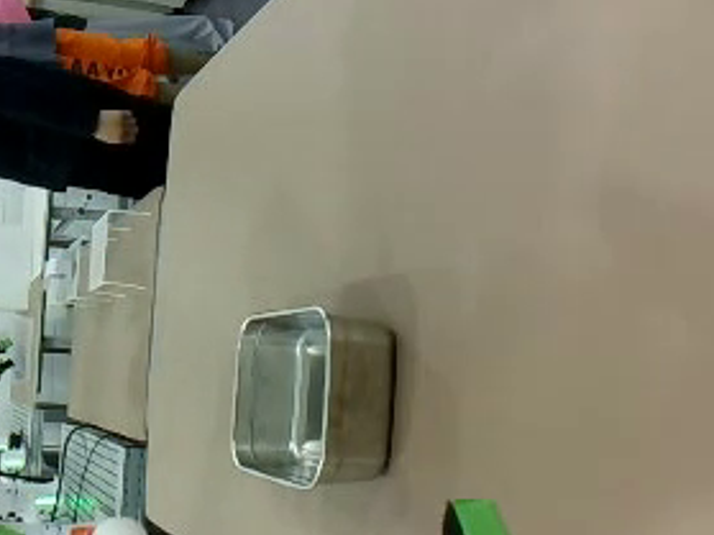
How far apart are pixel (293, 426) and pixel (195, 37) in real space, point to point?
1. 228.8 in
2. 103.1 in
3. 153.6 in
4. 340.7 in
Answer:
3.
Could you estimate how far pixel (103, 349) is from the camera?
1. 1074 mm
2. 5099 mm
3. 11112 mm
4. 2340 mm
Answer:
4.
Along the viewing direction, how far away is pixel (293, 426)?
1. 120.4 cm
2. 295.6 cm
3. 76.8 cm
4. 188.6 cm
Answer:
3.
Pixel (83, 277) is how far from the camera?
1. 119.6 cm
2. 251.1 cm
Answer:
2.
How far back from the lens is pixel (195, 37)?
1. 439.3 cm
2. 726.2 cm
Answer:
1.
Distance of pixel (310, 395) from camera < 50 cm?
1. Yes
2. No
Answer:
2.
